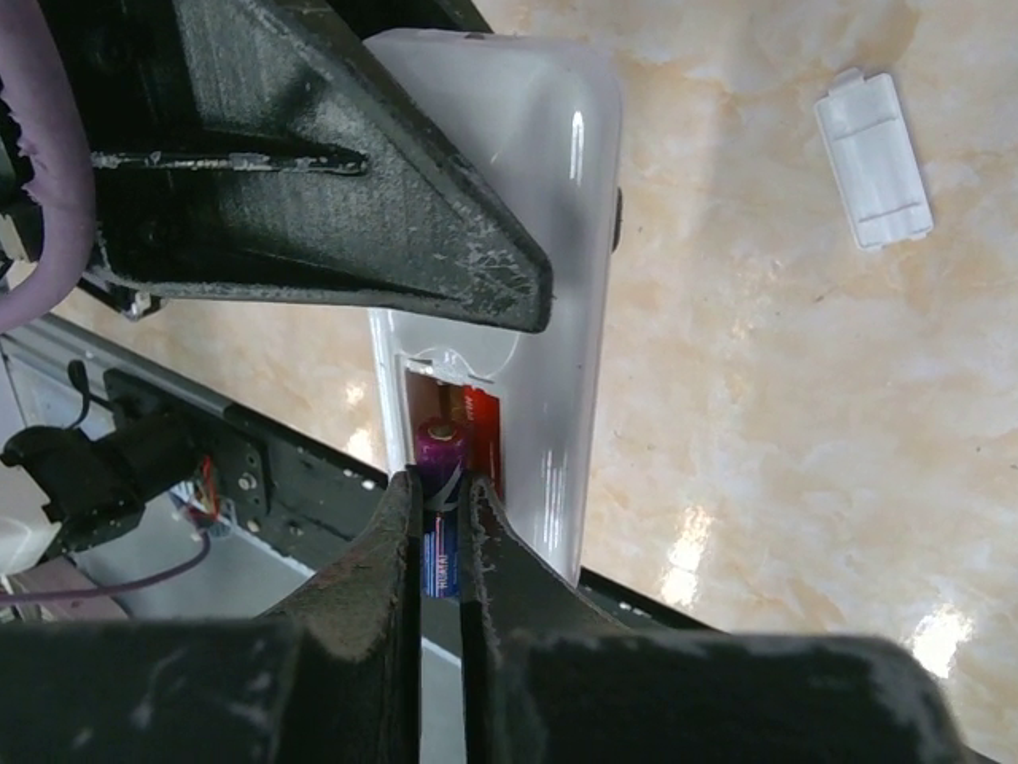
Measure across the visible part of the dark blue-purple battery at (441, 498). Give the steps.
True span ≈ 3.5 cm
Opposite edges: (441, 419), (441, 596)
Span in pixels = 596 - 419 = 177 px
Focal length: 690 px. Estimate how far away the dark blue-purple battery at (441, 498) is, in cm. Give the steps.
Distance = focal length · true span / span in pixels = 690 · 3.5 / 177 = 13.6 cm
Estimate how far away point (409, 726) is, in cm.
9.0
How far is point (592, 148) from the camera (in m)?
0.101
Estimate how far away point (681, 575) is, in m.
0.355
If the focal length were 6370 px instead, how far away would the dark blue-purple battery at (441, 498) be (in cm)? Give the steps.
Distance = focal length · true span / span in pixels = 6370 · 3.5 / 177 = 126.0 cm
